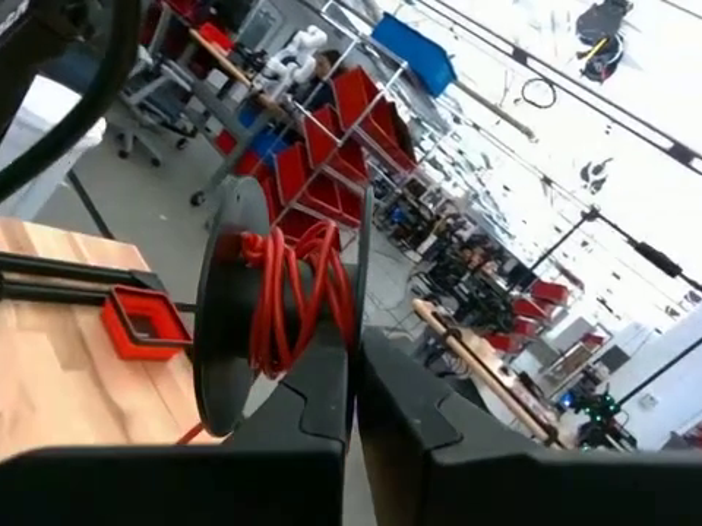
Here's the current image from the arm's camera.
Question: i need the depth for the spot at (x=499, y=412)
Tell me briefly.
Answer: About 2.6 m.

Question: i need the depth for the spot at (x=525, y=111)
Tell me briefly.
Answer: Estimated at 4.3 m.

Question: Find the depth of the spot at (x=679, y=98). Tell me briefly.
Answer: 3.6 m from the camera.

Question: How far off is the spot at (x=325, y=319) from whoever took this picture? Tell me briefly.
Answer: Estimated at 0.1 m.

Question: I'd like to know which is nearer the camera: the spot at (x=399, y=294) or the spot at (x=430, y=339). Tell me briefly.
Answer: Pretty sure it's the spot at (x=430, y=339).

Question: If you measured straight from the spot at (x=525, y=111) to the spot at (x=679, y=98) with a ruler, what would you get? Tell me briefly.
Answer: The distance is about 1.1 m.

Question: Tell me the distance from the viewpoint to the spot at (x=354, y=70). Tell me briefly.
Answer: The camera is 3.3 m from the spot at (x=354, y=70).

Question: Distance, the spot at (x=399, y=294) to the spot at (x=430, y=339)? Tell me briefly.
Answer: Roughly 1.8 m in a straight line.

